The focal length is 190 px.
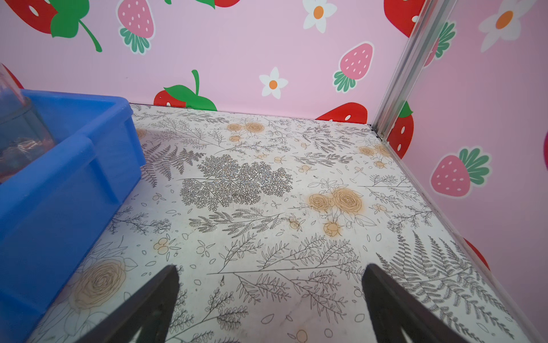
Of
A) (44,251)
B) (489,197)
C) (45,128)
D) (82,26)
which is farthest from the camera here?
(82,26)

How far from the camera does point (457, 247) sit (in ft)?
0.75

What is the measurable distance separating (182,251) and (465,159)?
1.332 ft

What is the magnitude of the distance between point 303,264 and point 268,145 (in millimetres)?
204

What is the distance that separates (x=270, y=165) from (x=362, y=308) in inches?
7.93

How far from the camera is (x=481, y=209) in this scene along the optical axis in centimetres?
26.5

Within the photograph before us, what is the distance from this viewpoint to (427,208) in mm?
270

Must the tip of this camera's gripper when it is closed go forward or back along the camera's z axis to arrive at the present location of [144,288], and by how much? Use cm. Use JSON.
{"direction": "back", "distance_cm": 1.8}

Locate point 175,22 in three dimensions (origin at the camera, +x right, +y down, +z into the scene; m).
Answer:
(-0.185, -0.262, 0.372)

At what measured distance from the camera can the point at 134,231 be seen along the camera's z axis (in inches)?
8.14

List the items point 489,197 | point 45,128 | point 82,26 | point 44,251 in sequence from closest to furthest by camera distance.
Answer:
point 44,251, point 45,128, point 489,197, point 82,26

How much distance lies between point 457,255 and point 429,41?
1.163ft

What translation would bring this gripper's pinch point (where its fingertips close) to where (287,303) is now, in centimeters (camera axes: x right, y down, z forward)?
(1.6, 6.3, 7.6)

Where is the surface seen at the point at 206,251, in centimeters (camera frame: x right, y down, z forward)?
(-6.6, 8.1, 19.8)

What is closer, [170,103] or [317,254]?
[317,254]

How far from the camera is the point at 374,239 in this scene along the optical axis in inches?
8.90

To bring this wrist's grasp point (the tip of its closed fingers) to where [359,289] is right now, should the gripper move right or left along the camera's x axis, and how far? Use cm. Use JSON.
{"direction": "right", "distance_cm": 8.6}

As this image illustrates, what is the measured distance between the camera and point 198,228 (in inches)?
8.50

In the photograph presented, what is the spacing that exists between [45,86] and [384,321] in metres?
0.71

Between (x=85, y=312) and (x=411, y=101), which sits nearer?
(x=85, y=312)

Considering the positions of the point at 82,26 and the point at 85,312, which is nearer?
the point at 85,312

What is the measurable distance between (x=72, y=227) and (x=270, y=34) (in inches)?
15.89

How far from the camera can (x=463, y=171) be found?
0.29 m

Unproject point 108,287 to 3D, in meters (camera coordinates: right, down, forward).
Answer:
(-0.141, 0.098, 0.167)

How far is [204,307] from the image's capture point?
0.16 m

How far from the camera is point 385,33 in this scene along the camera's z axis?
38.0cm

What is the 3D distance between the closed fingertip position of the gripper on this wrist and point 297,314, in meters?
0.10
